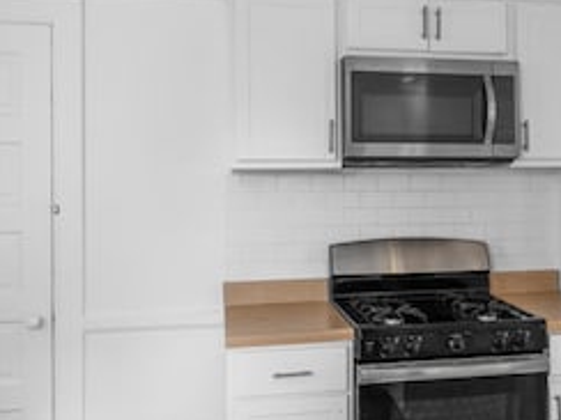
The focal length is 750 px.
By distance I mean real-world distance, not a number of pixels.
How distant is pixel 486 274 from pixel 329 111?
1.09m

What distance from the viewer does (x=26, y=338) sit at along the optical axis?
328cm

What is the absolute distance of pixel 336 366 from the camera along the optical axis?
2.75 m

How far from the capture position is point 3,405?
3278mm

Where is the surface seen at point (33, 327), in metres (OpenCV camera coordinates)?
(-1.01, 0.48, 3.26)

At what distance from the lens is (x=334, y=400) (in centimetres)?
275

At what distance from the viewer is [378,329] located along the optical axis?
2.73m

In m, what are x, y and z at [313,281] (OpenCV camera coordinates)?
(0.16, 0.31, 3.33)

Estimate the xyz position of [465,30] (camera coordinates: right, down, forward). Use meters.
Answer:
(0.77, -0.75, 3.01)

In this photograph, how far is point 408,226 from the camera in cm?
338

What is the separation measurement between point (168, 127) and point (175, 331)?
0.89m

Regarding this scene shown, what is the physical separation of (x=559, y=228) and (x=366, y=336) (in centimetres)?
131

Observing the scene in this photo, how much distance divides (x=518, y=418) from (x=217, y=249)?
144 centimetres

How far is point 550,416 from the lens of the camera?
9.31ft

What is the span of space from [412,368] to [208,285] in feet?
3.48

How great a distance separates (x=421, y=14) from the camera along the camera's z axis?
9.78ft

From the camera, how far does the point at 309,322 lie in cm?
290

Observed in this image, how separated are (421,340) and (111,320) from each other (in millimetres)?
1367
